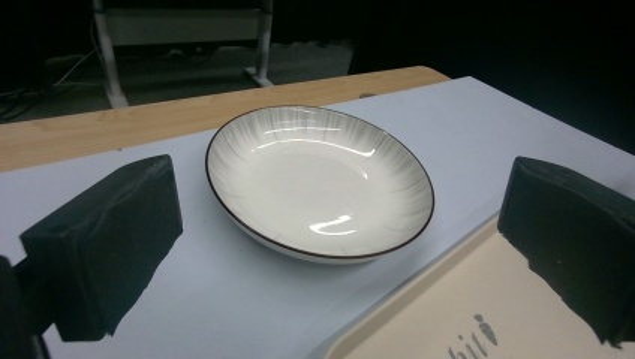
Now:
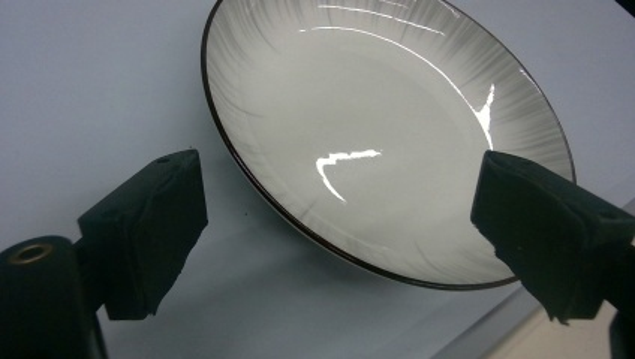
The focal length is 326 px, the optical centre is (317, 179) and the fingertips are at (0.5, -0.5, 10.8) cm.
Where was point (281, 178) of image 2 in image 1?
[259, 225]
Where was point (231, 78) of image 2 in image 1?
[221, 179]
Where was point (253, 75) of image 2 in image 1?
[234, 176]
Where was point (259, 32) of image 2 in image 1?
[234, 152]
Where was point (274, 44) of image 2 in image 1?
[244, 157]
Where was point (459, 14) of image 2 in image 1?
[354, 118]
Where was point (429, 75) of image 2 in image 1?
[344, 155]
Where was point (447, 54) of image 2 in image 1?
[354, 142]
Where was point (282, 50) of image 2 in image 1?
[249, 160]
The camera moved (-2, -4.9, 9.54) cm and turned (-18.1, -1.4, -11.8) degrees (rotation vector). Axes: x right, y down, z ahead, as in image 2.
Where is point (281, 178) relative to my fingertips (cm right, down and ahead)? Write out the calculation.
In image 1: (259, 225)
Lens distortion: small
With the camera's turn undone = (259, 225) rotated by (18.1, 1.4, 11.8) degrees = (269, 110)
Disparity in y = 110 − 178 = -68 px
Pixels from centre = 110 − 179 = -69 px
Depth = (focal length × move down − pixels from centre × move ahead) ÷ disparity = (326 × (-4.9) − (-69) × 9.54) ÷ (-68) = (-1597.4 − (-658.26)) ÷ (-68) = -939.14 ÷ (-68) = 13.8 cm
Right of the camera = (x − centre x) × depth ÷ focal length = (281 − 317) × 13.8 ÷ 326 = -1.5 cm
Down from the camera = (y − centre y) × depth ÷ focal length = (178 − 179) × 13.8 ÷ 326 = 0.0 cm
From the fingertips = (right, down, depth) − fingertips = (-1.5, 0.0, 13.8) − (0.5, -0.5, 10.8) = (-2.0, 0.5, 3.0) cm
Between the fingers? no
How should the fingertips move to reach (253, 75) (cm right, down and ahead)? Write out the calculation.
In image 1: (234, 176)
Lens distortion: small, but the point shifts too little to triangulate reliably
Estimated depth ≈ 15.7 cm
Right of the camera = (x − centre x) × depth ÷ focal length = (253 − 317) × 15.7 ÷ 326 = -3.1 cm
Down from the camera = (y − centre y) × depth ÷ focal length = (75 − 179) × 15.7 ÷ 326 = -5.0 cm
From the fingertips = (right, down, depth) − fingertips = (-3.1, -5.0, 15.7) − (0.5, -0.5, 10.8) = (-3.6, -4.5, 4.9) cm
Between the fingers? no
